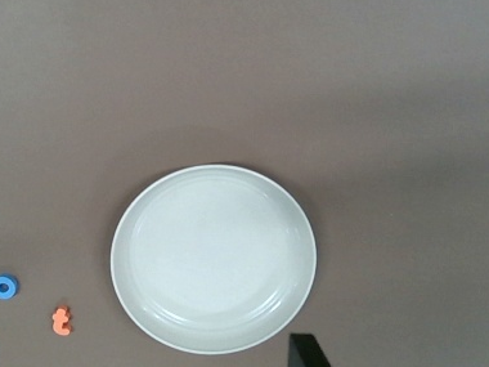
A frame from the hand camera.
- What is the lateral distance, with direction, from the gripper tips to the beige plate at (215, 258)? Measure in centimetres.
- Should be 5.0 centimetres right.
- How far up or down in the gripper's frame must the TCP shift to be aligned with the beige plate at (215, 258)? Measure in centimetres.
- Shift 7.4 centimetres down.
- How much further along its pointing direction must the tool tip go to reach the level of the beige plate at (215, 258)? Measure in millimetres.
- Something like 329 millimetres.
